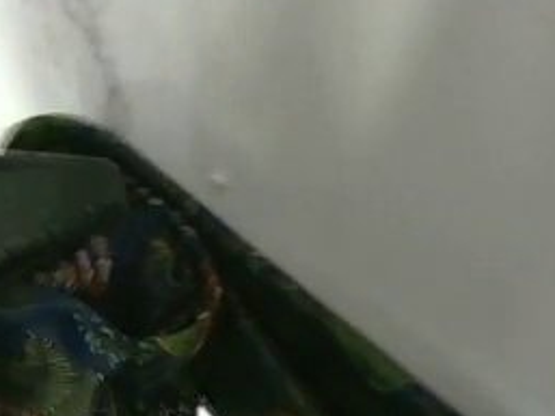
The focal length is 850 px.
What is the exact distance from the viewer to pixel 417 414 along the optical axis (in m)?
0.116

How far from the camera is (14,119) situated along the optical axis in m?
0.209

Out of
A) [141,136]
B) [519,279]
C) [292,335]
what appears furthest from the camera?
[141,136]

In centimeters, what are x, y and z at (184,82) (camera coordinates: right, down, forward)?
(-1.5, -2.0, 13.7)

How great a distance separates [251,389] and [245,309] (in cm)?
1.3

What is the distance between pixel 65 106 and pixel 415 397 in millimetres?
102

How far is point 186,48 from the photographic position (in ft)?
0.436

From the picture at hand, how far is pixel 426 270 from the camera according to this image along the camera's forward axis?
4.30 inches

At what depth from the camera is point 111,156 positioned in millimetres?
165

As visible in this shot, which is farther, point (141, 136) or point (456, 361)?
point (141, 136)

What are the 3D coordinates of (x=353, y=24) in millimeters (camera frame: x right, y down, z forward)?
(8, -21, 103)

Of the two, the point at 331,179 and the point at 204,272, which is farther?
the point at 204,272

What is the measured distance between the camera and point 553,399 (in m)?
0.101

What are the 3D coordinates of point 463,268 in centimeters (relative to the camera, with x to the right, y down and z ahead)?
(2.2, 0.7, 10.4)

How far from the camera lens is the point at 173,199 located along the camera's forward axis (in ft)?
0.497

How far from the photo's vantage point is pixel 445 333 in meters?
0.111

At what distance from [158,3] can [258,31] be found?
2.4 cm

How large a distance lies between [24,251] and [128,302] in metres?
0.021

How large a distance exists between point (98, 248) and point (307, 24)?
0.202 feet

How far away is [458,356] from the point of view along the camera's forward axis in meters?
0.111

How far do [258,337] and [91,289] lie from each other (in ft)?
0.105

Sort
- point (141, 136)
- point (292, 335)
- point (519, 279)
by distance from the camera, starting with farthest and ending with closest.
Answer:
point (141, 136) → point (292, 335) → point (519, 279)
